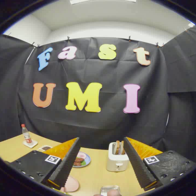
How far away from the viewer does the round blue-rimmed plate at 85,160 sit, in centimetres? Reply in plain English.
From where the picture was taken, the round blue-rimmed plate at 85,160 is about 45.0 cm away.
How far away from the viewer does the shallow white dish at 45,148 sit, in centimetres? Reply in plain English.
From where the picture was taken, the shallow white dish at 45,148 is about 48.6 cm away.
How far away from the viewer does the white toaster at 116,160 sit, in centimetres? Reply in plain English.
From where the picture was taken, the white toaster at 116,160 is about 30.8 cm away.
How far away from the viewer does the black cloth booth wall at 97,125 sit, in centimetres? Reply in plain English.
From where the picture was taken, the black cloth booth wall at 97,125 is about 74.2 cm away.
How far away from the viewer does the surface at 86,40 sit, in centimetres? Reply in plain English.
From where the picture was taken, the surface at 86,40 is about 77.6 cm away.
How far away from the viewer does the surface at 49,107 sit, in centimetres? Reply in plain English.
From where the picture was taken, the surface at 49,107 is about 78.1 cm away.
